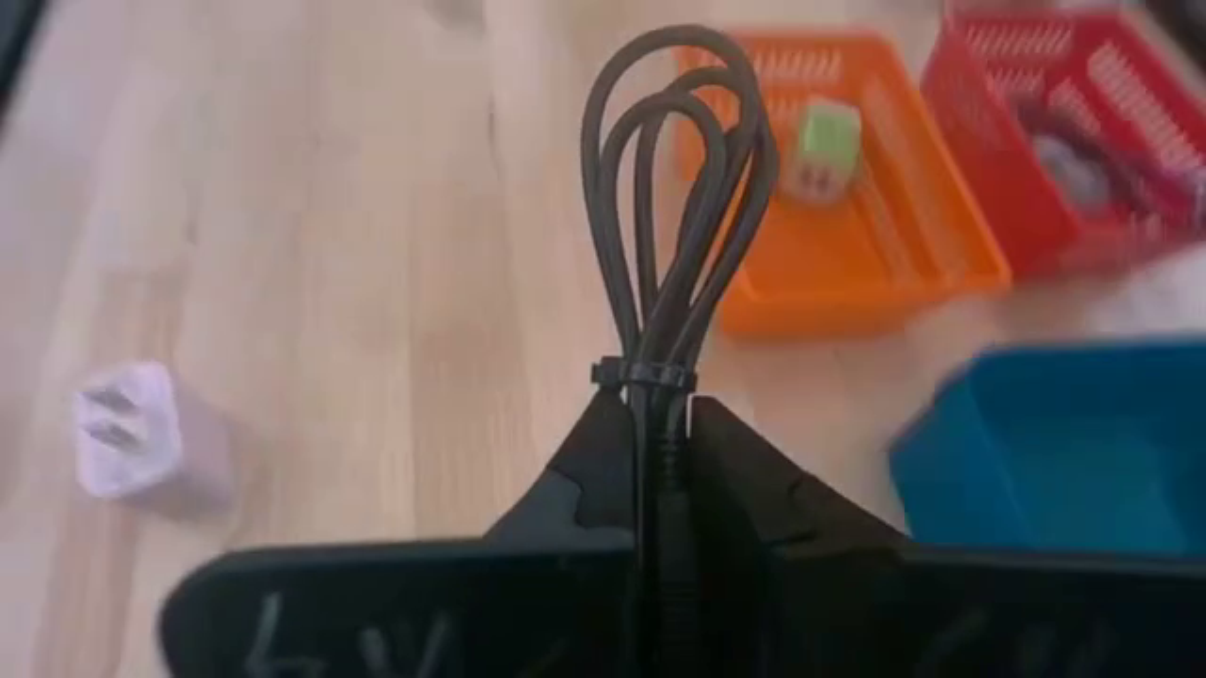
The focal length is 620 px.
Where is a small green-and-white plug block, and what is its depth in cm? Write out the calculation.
Position in the image: (822, 162)
Edges: (811, 202), (841, 103)
Size in the image = sqrt((841 - 811)^2 + (202 - 103)^2) = 103 px
Actual size ≈ 5.1 cm
Depth = focal length * actual size / size in the image = 620 * 5.1 / 103 = 30.7 cm
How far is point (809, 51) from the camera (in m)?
0.30
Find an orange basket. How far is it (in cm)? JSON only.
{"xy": [860, 260], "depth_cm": 30.4}
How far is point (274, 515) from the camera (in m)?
0.22
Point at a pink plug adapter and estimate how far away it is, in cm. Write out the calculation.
Position in the image: (153, 451)
Edges: (76, 443), (224, 435)
Size in the image = sqrt((224 - 76)^2 + (443 - 435)^2) = 148 px
Actual size ≈ 4.6 cm
Depth = focal length * actual size / size in the image = 620 * 4.6 / 148 = 19.3 cm
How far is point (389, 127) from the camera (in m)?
0.31
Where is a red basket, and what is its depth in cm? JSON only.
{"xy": [1075, 63], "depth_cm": 35.0}
